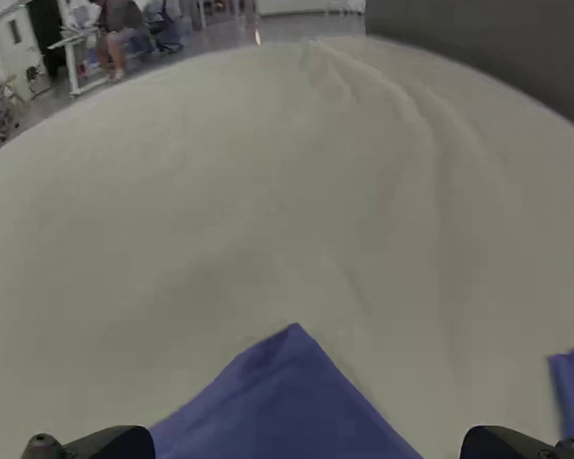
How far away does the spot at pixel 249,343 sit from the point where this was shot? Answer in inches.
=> 6.4 in
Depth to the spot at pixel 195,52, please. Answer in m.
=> 3.411 m
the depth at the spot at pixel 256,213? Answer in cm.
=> 24.3 cm
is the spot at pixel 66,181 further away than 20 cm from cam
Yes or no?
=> yes
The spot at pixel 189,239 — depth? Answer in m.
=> 0.228 m
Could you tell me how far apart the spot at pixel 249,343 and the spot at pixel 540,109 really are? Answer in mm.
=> 730 mm
